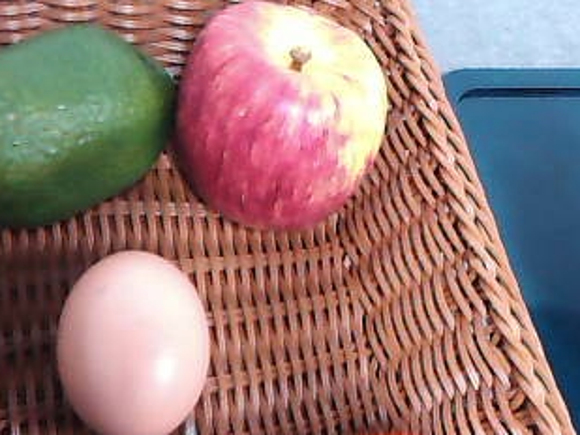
- Depth estimate for the spot at (59, 402), please. Use mm. Leave out the unit.
= 276
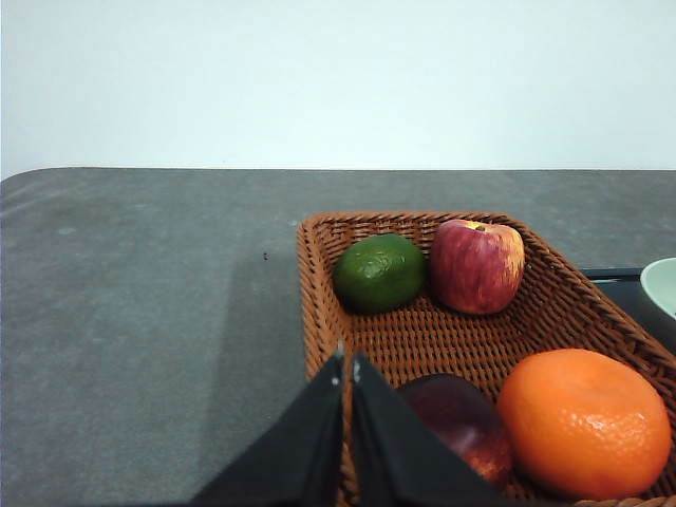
- Depth estimate for the spot at (35, 461), please. Use mm. Leave out the unit.
= 257
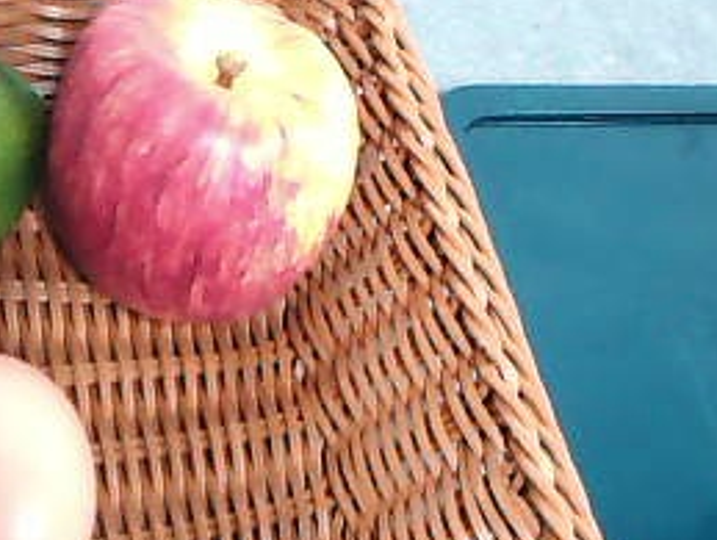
- Depth estimate for the spot at (563, 494), please. Use mm. Leave out the unit.
= 272
